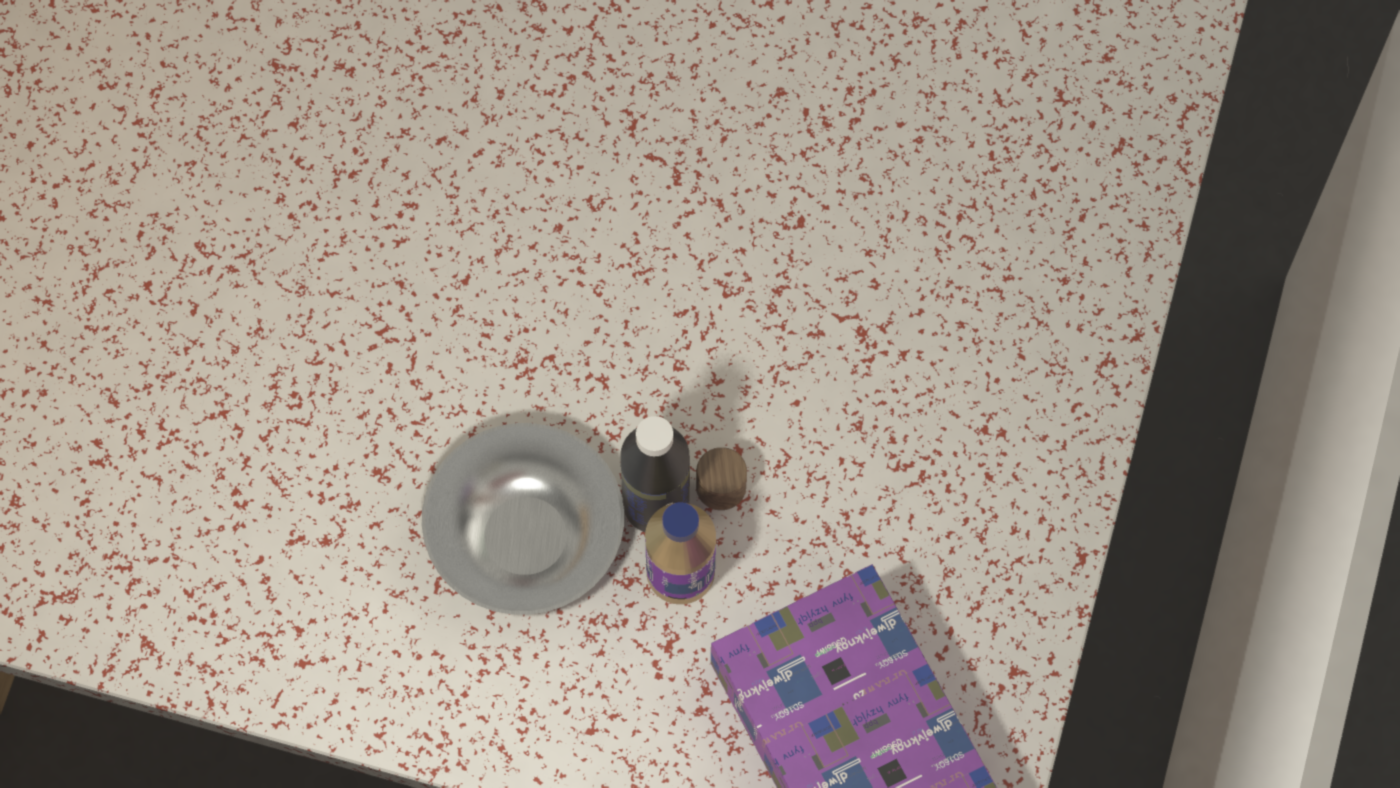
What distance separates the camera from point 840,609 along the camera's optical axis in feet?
9.37

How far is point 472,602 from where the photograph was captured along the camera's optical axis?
2866mm

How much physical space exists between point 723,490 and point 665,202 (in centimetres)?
29.3

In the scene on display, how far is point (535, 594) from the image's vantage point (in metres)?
2.91

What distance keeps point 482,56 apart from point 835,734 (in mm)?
720

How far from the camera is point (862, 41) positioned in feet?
10.20

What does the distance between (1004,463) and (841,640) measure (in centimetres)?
23.8

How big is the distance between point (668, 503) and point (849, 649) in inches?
7.66

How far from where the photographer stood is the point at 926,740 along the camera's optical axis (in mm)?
2815

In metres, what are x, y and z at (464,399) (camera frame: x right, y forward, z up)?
(-0.205, 2.985, -0.005)

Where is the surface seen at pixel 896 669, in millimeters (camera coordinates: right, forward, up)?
(162, 2837, -228)

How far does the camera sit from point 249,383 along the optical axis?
2990 mm

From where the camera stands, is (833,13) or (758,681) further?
(833,13)

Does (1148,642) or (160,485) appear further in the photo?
(1148,642)

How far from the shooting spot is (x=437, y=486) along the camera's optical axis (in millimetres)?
2910

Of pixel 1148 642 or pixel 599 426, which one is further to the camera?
pixel 1148 642

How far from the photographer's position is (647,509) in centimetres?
288.3

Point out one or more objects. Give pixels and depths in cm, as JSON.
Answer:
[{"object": "bottle", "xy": [680, 553], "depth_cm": 281.9}, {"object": "cylinder", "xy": [721, 478], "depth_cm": 291.6}]
